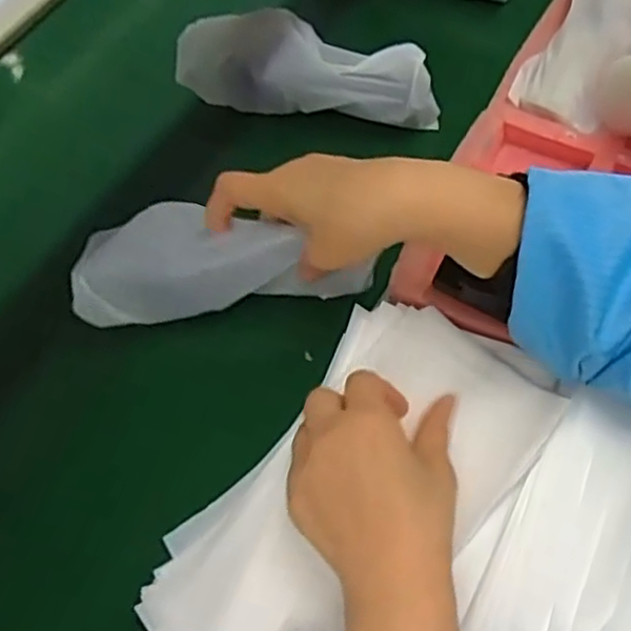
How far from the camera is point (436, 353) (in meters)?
0.432

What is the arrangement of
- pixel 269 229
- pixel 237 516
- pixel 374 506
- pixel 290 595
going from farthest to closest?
pixel 269 229, pixel 237 516, pixel 290 595, pixel 374 506

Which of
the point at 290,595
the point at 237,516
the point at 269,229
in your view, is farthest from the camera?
the point at 269,229

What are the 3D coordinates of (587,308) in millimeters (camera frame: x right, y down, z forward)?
(135, -4, 341)

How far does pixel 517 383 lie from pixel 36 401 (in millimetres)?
329

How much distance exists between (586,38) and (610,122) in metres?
0.060

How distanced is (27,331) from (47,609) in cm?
19.5

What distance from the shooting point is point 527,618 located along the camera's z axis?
35.3cm

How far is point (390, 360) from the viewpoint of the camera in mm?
434

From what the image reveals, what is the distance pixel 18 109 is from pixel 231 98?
1.114 m

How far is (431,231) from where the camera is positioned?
0.380 metres

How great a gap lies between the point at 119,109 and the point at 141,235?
1.210 m

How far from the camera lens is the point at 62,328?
0.542m

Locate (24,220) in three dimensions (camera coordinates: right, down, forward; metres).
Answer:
(-0.600, -0.190, 1.654)

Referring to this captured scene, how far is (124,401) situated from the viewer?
1.750ft

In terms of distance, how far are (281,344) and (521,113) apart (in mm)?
240

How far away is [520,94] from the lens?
523 mm

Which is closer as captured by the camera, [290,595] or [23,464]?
[290,595]

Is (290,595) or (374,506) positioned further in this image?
(290,595)

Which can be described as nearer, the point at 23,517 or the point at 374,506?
the point at 374,506

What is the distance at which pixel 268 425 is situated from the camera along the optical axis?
470 mm

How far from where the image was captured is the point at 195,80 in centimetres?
57.5

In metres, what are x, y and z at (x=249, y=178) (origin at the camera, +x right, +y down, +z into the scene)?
(-0.036, -0.078, 0.438)
